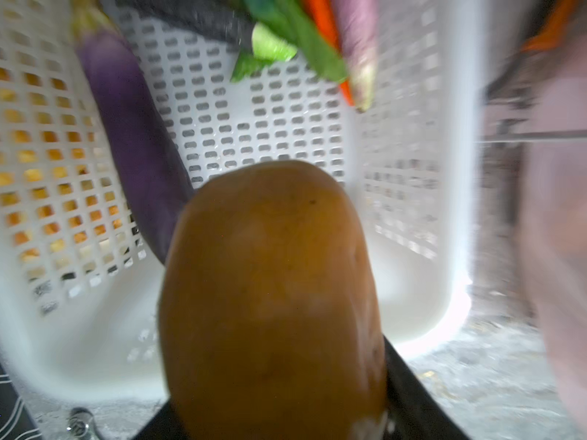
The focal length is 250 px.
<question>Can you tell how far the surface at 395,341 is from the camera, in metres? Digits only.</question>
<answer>0.152</answer>
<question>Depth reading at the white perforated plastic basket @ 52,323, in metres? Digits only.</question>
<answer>0.158</answer>
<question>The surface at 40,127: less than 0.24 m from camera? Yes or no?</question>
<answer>Yes.</answer>
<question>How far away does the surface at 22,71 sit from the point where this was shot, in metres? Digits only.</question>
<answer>0.145</answer>
